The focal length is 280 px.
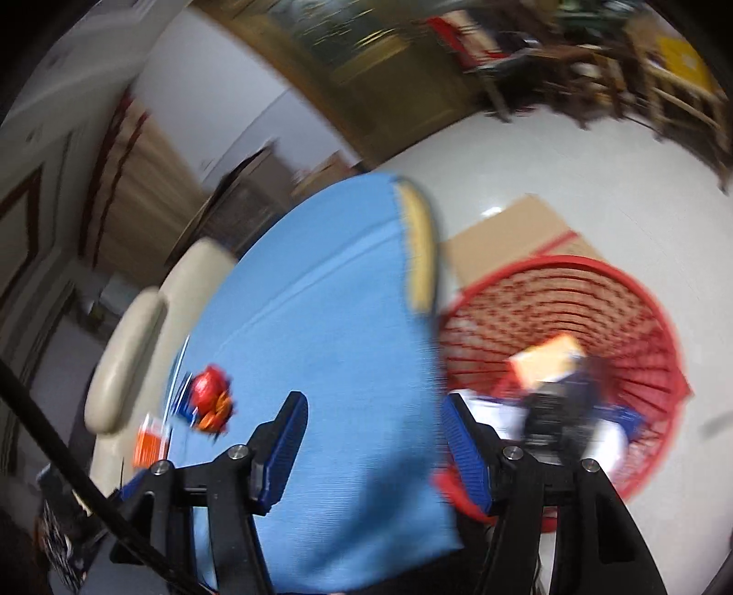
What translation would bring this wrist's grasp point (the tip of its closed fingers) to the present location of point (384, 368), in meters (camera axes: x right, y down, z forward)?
(0.010, 0.001, 0.095)

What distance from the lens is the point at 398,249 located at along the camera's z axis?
30.3 centimetres

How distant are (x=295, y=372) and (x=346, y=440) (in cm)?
12.0

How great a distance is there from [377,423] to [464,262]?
345mm

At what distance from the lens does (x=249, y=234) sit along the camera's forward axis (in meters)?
2.126

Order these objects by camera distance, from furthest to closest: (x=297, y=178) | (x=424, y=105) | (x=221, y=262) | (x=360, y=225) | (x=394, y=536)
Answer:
1. (x=297, y=178)
2. (x=424, y=105)
3. (x=221, y=262)
4. (x=360, y=225)
5. (x=394, y=536)

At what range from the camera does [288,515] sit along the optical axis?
195 mm

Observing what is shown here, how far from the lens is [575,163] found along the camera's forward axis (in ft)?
3.011

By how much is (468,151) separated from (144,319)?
6.412 feet

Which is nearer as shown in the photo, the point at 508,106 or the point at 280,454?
the point at 280,454

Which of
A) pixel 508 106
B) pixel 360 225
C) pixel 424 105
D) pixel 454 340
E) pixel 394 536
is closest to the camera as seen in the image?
pixel 394 536

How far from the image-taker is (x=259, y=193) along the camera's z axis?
1.847 metres

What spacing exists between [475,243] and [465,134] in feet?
6.102

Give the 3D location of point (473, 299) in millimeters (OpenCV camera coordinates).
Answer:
(102, -22, 265)

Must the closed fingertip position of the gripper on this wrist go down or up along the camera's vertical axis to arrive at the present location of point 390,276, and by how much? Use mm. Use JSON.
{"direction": "up", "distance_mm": 83}

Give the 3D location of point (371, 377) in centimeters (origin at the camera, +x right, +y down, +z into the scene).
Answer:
(0.1, 4.6, 22.8)

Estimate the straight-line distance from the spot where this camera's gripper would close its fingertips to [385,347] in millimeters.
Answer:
109

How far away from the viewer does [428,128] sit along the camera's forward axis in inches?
79.77

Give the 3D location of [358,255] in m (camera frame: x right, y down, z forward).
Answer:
(-0.017, -0.085, 0.351)

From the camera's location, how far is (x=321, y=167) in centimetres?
208.1

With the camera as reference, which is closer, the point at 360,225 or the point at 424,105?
the point at 360,225

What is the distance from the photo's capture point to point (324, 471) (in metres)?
0.202

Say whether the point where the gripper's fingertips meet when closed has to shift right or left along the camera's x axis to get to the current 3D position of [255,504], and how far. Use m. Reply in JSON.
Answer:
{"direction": "left", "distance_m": 0.033}

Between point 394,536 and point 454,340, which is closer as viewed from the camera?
point 394,536

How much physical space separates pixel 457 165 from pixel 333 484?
71.61 inches

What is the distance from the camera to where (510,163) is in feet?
3.995
